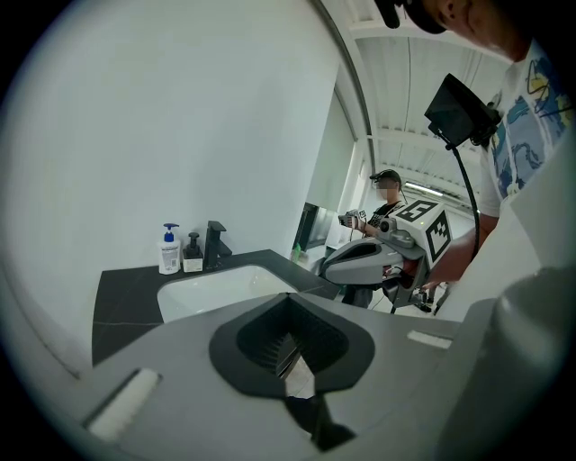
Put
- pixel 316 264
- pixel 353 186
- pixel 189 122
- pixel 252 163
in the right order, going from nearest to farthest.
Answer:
pixel 189 122, pixel 252 163, pixel 316 264, pixel 353 186

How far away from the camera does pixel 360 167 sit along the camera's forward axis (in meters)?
2.282

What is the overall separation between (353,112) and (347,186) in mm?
1254

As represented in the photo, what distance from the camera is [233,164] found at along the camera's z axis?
1.629 ft

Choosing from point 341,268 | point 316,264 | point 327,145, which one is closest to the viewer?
point 341,268

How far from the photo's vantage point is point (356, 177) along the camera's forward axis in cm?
234.2

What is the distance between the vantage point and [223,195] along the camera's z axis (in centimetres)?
51.1

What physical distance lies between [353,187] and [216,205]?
2.545 meters

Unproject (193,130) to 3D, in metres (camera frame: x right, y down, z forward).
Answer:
(-0.311, -0.325, 0.329)

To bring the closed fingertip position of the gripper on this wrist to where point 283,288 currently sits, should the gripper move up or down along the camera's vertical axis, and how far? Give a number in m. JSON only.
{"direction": "down", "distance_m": 0.195}

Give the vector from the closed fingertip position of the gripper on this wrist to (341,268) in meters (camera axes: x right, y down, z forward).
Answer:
(0.059, -0.004, 0.050)

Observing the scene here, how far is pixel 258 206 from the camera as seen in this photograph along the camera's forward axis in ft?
2.229

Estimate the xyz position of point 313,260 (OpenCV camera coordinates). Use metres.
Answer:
(0.315, 0.389, 1.653)

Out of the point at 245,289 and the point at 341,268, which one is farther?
the point at 245,289

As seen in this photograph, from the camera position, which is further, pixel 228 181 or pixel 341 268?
pixel 228 181

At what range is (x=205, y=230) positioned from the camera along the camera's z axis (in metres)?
0.493

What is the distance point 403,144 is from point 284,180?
303.7 centimetres

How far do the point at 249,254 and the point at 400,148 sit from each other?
353.7 cm

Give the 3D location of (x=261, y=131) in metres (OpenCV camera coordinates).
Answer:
(-0.123, -0.446, 0.535)

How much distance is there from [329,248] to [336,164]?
1.229m

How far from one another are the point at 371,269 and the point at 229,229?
570 millimetres

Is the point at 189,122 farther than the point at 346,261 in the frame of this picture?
Yes

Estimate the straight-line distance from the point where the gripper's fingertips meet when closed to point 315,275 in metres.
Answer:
0.599

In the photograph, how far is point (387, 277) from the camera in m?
0.150

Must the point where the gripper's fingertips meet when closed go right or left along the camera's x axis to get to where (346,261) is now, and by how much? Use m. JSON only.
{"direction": "right", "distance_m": 0.067}

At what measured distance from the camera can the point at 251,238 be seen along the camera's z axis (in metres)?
0.706

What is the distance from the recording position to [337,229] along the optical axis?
2554 mm
